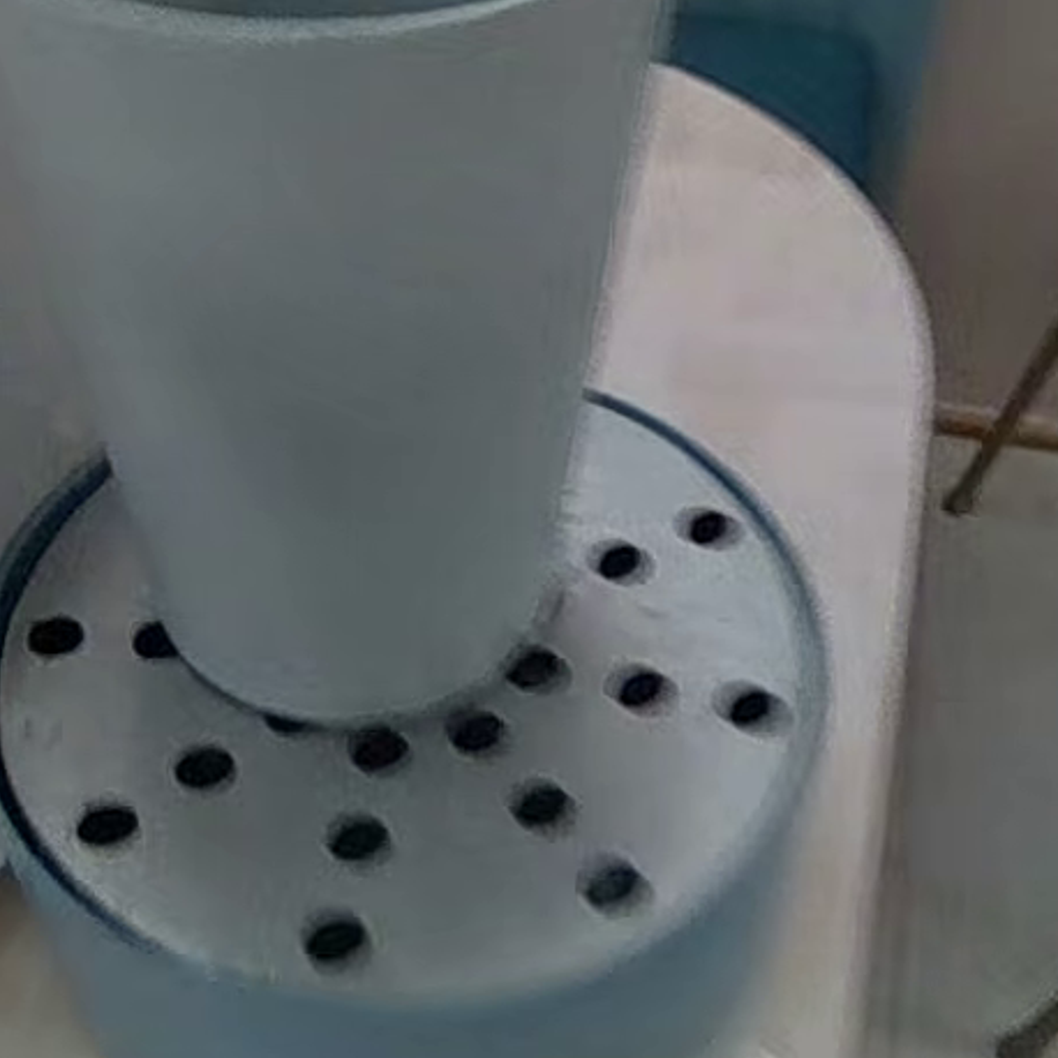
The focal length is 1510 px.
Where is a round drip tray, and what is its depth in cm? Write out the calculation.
Location: (405, 920)
Opposite edges: (12, 859), (815, 747)
Size in the image = √((815 - 12)² + (859 - 747)²) = 811 px
Actual size ≈ 11.0 cm
Depth = focal length × actual size / size in the image = 1510 × 11.0 / 811 = 20.5 cm
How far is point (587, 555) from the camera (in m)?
0.239
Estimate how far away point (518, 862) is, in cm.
19.5
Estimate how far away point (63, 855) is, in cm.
19.9
